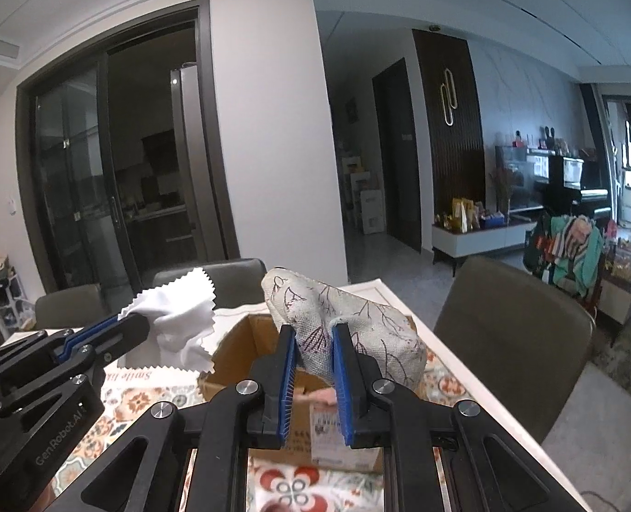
[request] So how far away from us is the printed pouch at pixel (355, 323) in this picture? Give it in m. Just the number.
[reply] 0.13
[request] How far away does the white cloth at pixel (180, 328) sit from the point where this was shot? Give it in m. Just the number.
[reply] 0.15
[request] How far from the camera would you say the cardboard box at pixel (235, 355) is? Give it in m. Just the number.
[reply] 0.35
[request] Estimate the distance that separates the spot at (497, 223) and the cardboard box at pixel (235, 355). Give it in m. Just the number.
[reply] 2.63
